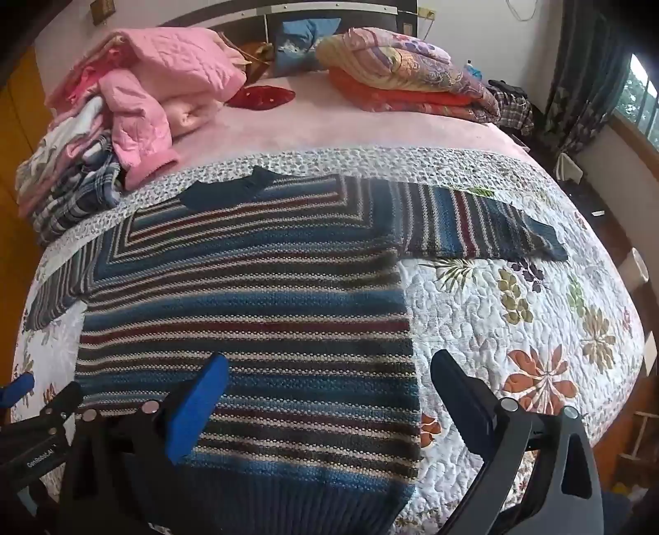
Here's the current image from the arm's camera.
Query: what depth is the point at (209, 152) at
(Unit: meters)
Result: ~0.525 meters.
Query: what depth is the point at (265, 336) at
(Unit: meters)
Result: ~0.281 meters.
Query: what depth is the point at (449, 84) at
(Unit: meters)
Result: ~0.503 meters.
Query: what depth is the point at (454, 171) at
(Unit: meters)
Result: ~0.445 meters.
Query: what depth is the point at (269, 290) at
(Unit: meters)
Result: ~0.310 meters.
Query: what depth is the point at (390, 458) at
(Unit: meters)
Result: ~0.203 meters.
